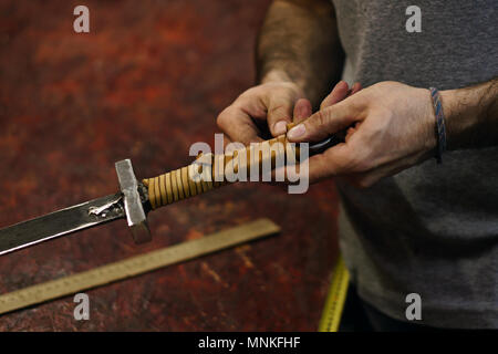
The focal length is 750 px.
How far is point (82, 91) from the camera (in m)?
1.119
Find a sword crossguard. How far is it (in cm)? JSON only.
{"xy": [133, 202], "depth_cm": 64.3}
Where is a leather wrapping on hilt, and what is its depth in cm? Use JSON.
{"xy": [214, 172], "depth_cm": 66.2}
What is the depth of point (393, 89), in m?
0.659
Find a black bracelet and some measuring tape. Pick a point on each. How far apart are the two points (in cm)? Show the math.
Black bracelet: pixel (438, 124), depth ≈ 66.1 cm
Measuring tape: pixel (335, 298), depth ≈ 87.7 cm
Gap in the image plane ≈ 19.9 cm
Depth gap = 87.7 - 66.1 = 21.6 cm
Straight-line distance = sqrt(gap in the image plane^2 + depth gap^2) = sqrt(19.9^2 + 21.6^2) = 29.4 cm
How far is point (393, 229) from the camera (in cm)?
83.8
